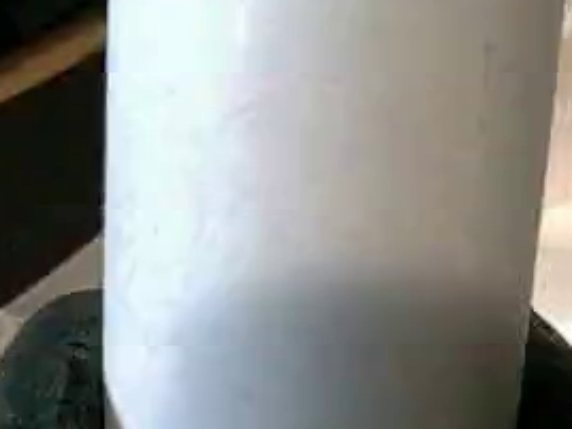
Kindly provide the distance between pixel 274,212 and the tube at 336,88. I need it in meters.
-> 0.011 m
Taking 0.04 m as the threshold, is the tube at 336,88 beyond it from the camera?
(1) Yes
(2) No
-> 1
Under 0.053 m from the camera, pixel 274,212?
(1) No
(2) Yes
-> 1
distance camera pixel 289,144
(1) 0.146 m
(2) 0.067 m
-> 2
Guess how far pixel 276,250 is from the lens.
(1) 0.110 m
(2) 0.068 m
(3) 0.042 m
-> 2
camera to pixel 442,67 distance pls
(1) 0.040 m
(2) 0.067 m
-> 2
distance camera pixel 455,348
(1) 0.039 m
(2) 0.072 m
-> 2
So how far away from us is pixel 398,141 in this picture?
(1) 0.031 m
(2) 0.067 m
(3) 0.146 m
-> 2
